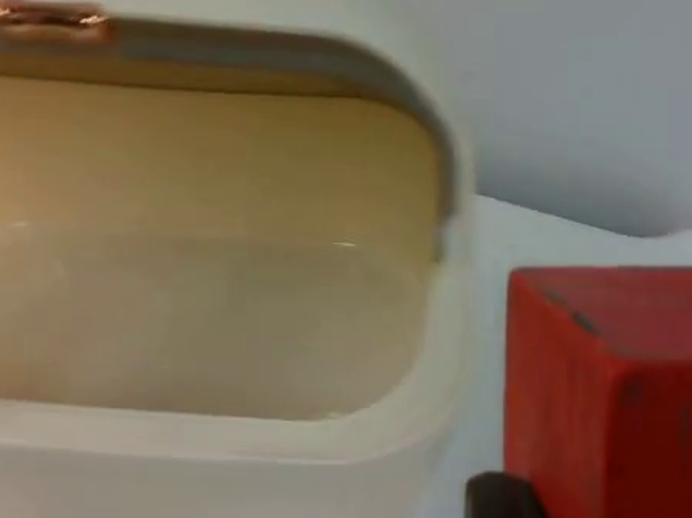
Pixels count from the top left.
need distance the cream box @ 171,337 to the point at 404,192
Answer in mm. ~173 millimetres
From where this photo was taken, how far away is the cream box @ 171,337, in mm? ~596 millimetres
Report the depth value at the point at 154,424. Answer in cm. ~39.9 centimetres
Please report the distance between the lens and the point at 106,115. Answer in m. ~0.589 metres
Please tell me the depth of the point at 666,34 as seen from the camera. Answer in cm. ~58.1 centimetres
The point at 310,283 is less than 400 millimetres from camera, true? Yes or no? no
